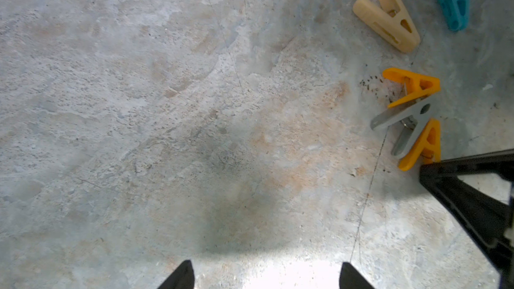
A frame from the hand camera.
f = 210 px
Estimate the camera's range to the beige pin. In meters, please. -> ~0.160 metres
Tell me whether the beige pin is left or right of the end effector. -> right
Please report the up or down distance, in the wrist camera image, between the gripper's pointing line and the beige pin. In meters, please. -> up 0.101 metres
